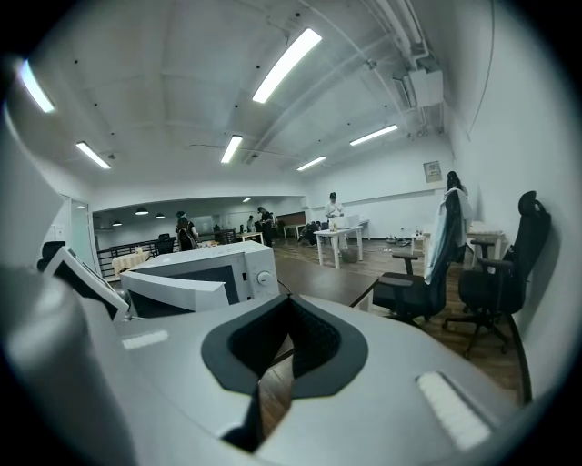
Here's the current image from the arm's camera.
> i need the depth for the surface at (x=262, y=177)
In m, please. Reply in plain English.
It's roughly 5.26 m from the lens.
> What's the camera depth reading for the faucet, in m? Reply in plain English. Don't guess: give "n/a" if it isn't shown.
n/a
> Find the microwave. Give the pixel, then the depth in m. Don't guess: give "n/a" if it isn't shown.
(x=213, y=269), 0.36 m
